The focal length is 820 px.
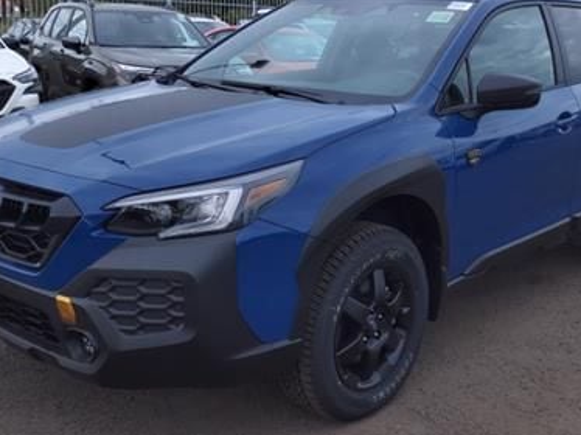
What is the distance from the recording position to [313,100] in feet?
11.6

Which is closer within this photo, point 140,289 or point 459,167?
point 140,289

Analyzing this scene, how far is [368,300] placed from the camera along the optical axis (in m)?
3.26

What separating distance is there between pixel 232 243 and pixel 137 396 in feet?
4.08

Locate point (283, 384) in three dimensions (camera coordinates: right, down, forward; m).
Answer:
(-0.02, 0.63, 3.16)

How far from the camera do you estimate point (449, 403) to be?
3521mm

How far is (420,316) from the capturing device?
3470 millimetres

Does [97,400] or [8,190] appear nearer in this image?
[8,190]

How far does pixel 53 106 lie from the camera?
149 inches

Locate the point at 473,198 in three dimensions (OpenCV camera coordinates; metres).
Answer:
(0.81, -0.09, 3.60)

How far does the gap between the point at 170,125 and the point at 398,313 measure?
1.21 metres

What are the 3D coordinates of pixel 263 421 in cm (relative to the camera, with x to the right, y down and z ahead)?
(-11, 83, 340)

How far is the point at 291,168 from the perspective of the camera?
9.47ft

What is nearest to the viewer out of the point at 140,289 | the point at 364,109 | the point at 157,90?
the point at 140,289

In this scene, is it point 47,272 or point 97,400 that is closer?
point 47,272

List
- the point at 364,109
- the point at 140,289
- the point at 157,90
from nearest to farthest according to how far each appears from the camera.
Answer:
the point at 140,289, the point at 364,109, the point at 157,90

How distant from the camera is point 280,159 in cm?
288

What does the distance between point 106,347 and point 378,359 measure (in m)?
1.16

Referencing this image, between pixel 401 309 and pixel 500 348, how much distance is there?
890mm

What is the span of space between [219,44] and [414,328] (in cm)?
208

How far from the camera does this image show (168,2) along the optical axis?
20.0 m

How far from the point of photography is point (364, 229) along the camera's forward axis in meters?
3.17

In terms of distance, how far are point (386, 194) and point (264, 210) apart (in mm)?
579
